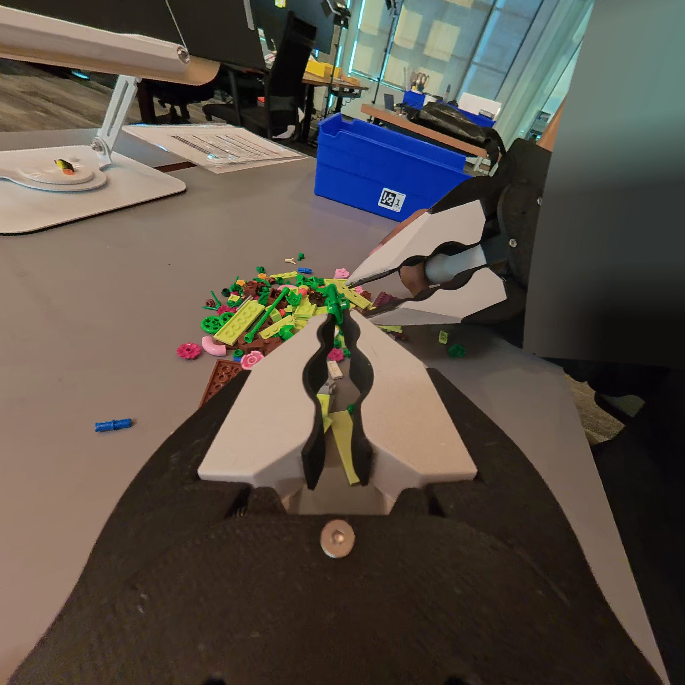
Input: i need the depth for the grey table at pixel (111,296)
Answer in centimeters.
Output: 22.8 centimetres.
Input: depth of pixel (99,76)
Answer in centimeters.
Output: 332.3 centimetres.
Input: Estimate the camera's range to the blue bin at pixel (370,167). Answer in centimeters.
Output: 46.1 centimetres.
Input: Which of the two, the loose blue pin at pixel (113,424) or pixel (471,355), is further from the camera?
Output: Pixel (471,355).
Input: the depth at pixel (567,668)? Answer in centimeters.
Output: 3.8 centimetres.
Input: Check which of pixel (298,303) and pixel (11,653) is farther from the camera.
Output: Pixel (298,303).
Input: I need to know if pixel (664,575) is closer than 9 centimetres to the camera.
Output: No.
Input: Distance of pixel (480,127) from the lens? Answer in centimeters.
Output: 143.8 centimetres.
